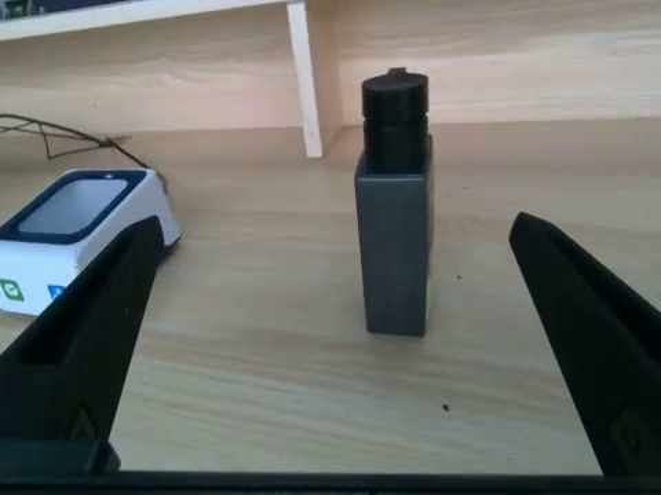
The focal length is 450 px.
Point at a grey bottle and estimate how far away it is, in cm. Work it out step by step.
Pixel: (393, 235)
Edge pixels: (355, 202), (431, 202)
Span in the image = 431 - 355 = 76 px
Actual span ≈ 3.5 cm
Depth = focal length · actual span / span in the image = 450 · 3.5 / 76 = 20.7 cm
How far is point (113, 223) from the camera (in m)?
0.302
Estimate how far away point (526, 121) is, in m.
0.475
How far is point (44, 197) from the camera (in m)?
0.341
